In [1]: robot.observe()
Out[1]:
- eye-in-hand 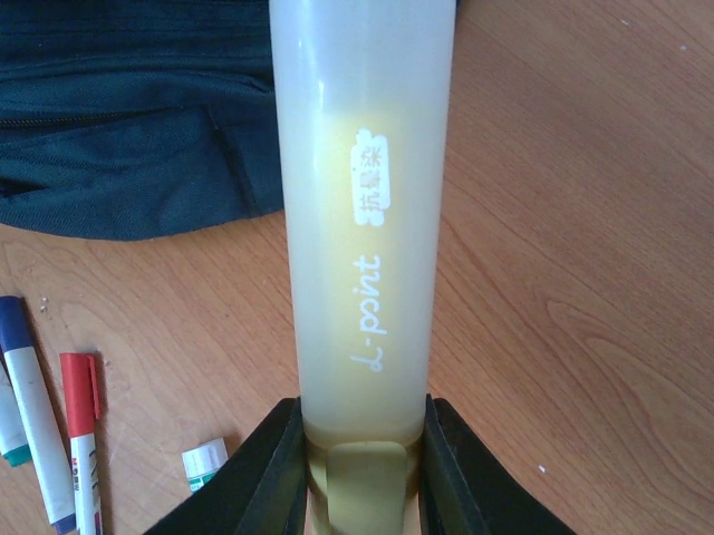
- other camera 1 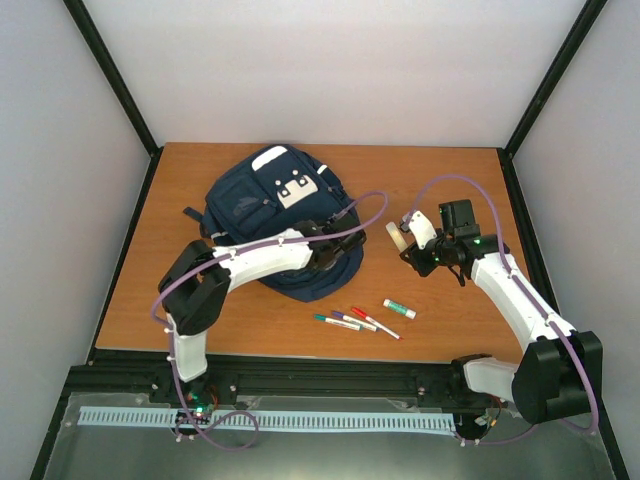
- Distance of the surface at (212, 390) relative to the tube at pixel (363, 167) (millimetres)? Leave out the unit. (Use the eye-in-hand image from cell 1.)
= 195
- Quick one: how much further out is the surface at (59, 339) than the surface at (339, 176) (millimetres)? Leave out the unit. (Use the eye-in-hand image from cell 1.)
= 170
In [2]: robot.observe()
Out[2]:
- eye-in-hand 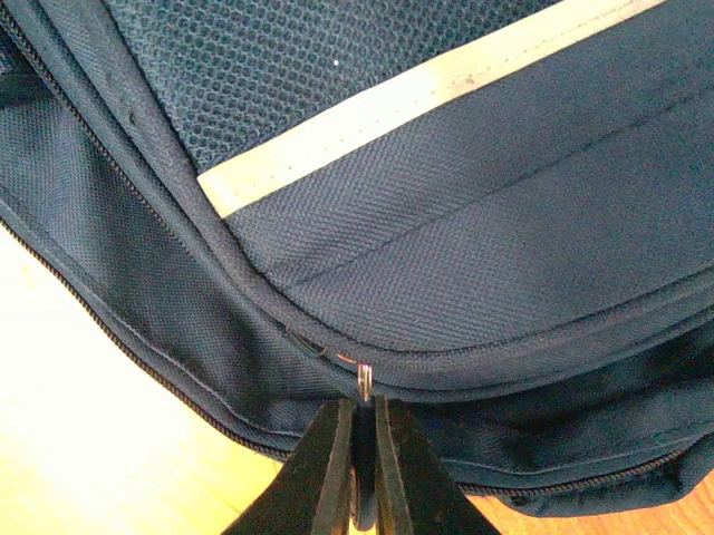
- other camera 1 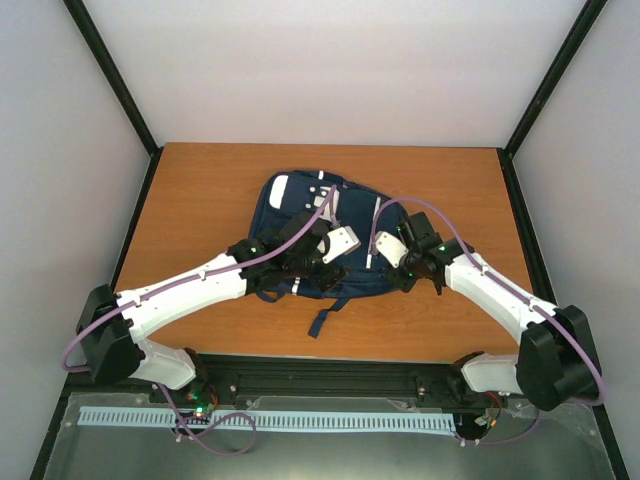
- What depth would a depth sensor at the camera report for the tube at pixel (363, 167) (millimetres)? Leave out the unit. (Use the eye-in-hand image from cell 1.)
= 60
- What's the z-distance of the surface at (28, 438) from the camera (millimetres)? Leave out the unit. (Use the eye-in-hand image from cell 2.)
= 160
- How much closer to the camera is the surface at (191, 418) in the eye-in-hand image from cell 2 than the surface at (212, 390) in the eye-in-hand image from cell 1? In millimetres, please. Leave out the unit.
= 54
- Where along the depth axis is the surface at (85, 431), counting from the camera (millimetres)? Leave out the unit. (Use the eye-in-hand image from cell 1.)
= 213
